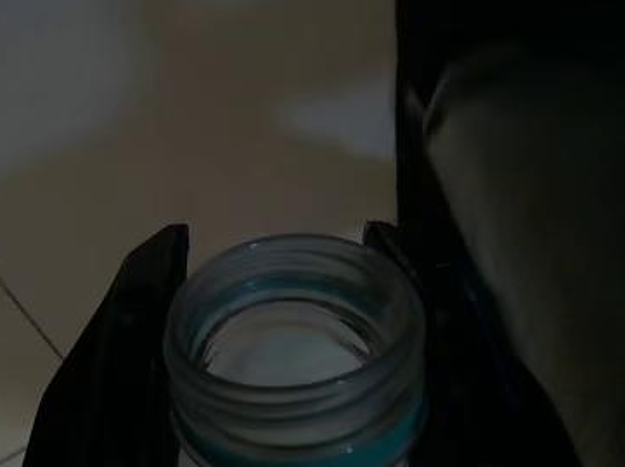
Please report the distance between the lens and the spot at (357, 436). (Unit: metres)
Approx. 0.08 m
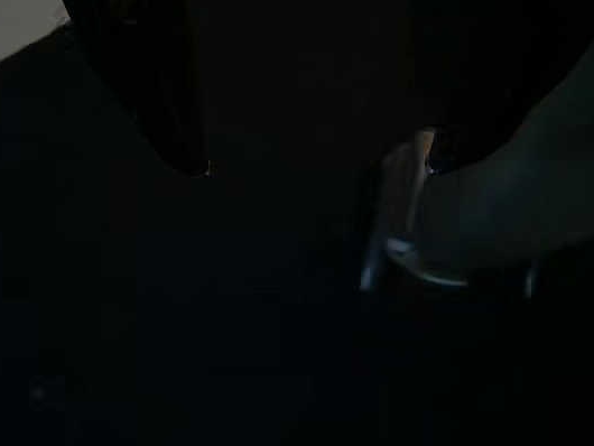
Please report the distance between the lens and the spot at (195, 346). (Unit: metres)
Approx. 0.45 m
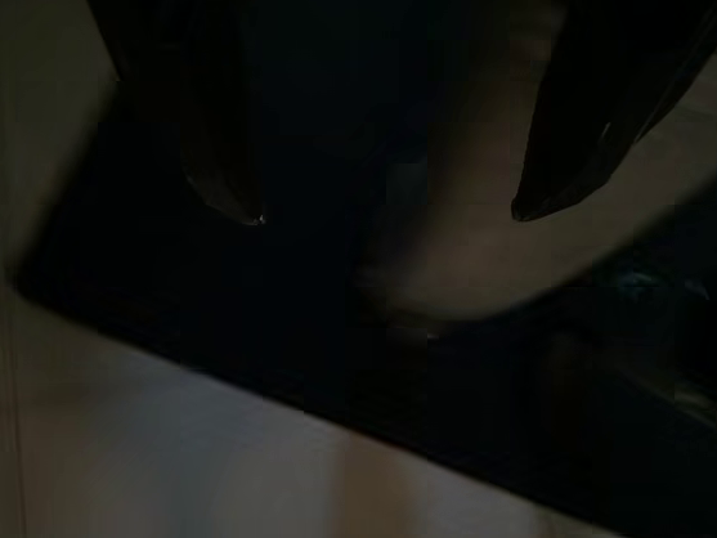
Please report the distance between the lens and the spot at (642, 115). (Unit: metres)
Approx. 0.08 m
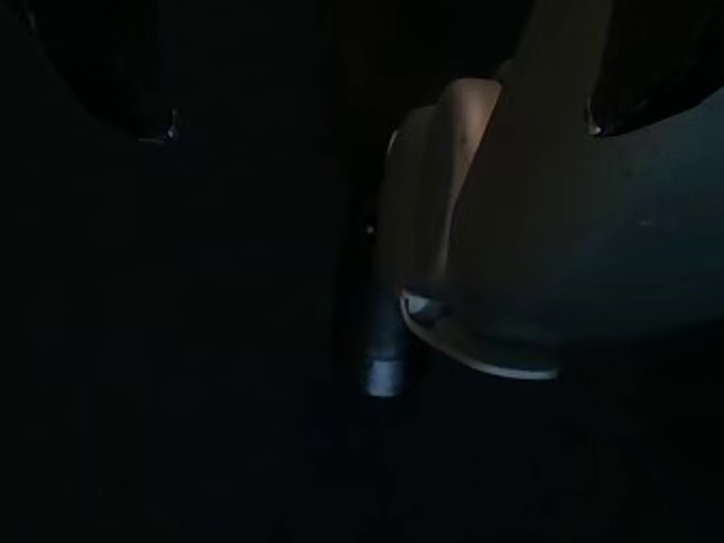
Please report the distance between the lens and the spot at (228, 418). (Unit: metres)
Approx. 0.54 m
